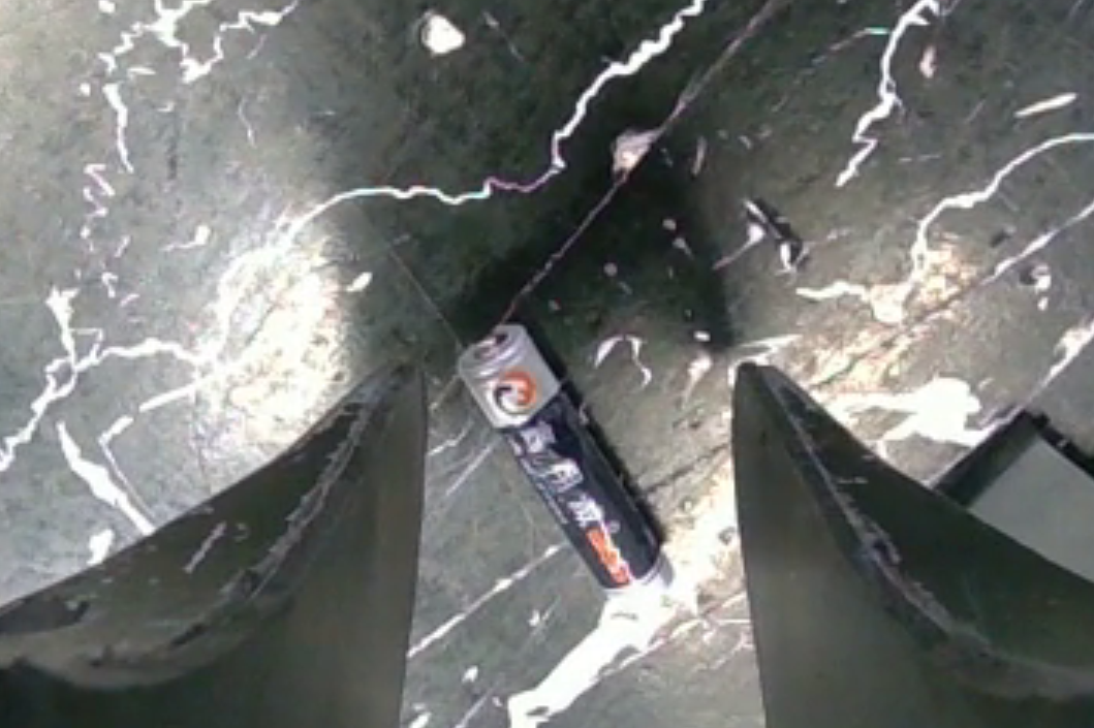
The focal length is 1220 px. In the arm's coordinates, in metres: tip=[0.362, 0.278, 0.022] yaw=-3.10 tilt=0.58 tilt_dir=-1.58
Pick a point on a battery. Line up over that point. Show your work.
Battery: at (562, 466)
Going straight down, the gripper lands at: (582, 358)
Offset right in the image ≈ -0.002 m
Offset up in the image ≈ -0.012 m
Image right, in the arm's axes = (cos(yaw), sin(yaw)) = (cos(-3.10), sin(-3.10)) = (-0.999, -0.042)
Image up, in the arm's axes = (-sin(yaw), cos(yaw)) = (0.042, -0.999)
Move = offset right × image right + offset up × image up = -0.002 × (-0.999, -0.042) + (-0.012) × (0.042, -0.999) = (0.001, 0.012) m
Goal = tip + move = (0.362, 0.278) + (0.001, 0.012) = (0.363, 0.290) m
Distance to move = √(0.001² + 0.012²) = 0.012 m
Lined up to begin with (within 0.02 m)? 0.012 < 0.02, so yes
